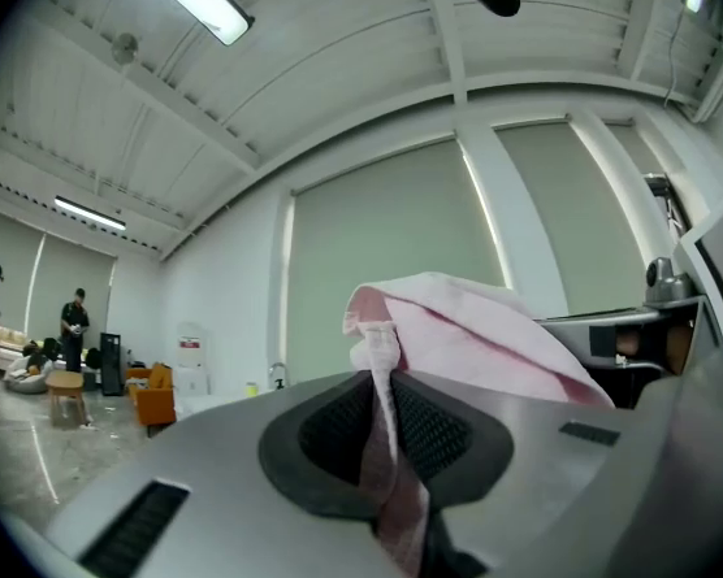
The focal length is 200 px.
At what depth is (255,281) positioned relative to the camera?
5.039ft

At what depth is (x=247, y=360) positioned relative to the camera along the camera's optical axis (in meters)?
1.422

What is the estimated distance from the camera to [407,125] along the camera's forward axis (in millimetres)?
1143

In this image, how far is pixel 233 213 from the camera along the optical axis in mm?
2015

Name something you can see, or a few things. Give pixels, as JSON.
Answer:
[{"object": "cloth", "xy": [459, 331]}]

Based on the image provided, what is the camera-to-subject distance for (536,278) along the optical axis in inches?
28.07

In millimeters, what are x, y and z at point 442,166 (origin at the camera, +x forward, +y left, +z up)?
(1160, -563, 860)

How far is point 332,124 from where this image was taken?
1.213 meters

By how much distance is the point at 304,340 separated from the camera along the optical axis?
1404 mm

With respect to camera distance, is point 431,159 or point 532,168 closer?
point 532,168

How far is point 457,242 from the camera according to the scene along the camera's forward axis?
1.048m

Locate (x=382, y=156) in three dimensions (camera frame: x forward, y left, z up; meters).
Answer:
(1.371, -0.158, 1.065)

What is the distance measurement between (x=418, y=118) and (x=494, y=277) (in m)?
1.260

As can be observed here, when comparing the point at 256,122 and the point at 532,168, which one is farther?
the point at 256,122

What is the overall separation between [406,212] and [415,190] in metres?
0.186

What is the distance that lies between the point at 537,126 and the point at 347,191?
1622 mm

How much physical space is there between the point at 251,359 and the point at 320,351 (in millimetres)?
583

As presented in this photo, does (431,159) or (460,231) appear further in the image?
(431,159)
